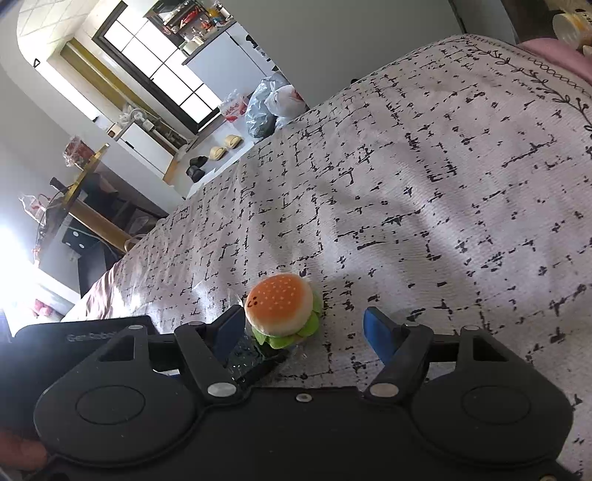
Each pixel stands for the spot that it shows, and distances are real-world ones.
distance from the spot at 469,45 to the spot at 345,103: 8 inches.
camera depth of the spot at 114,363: 2 inches.
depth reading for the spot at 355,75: 44 inches.
